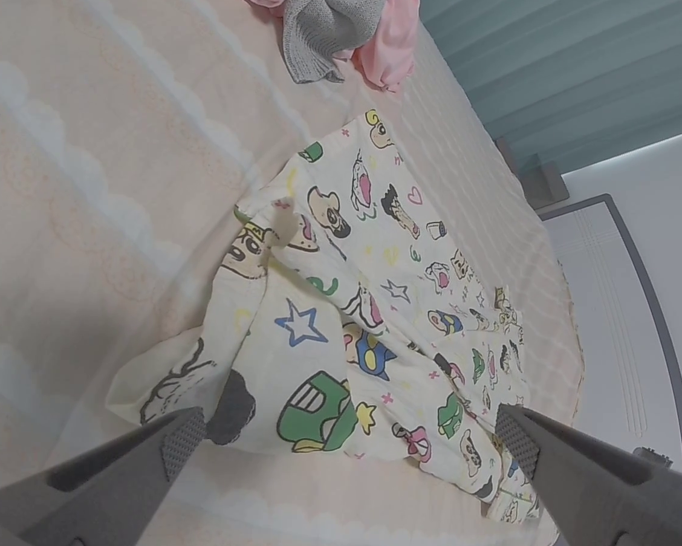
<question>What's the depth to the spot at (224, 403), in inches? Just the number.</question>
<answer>4.6</answer>
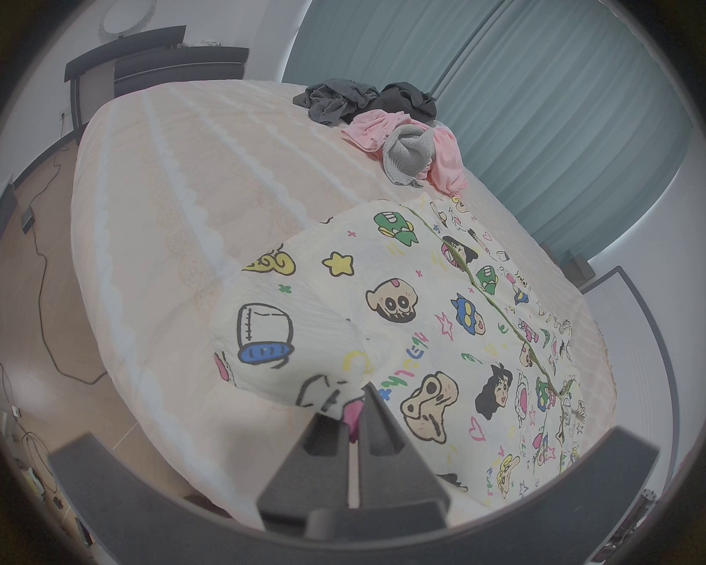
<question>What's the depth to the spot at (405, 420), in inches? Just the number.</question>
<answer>3.4</answer>
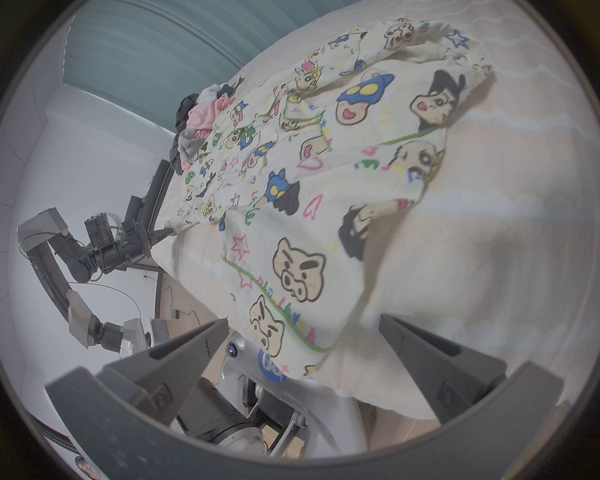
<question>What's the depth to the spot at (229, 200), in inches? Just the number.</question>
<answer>8.5</answer>
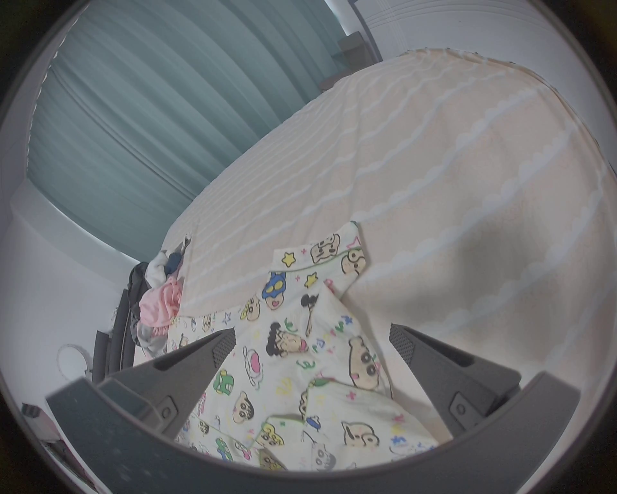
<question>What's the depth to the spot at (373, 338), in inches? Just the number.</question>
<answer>5.9</answer>
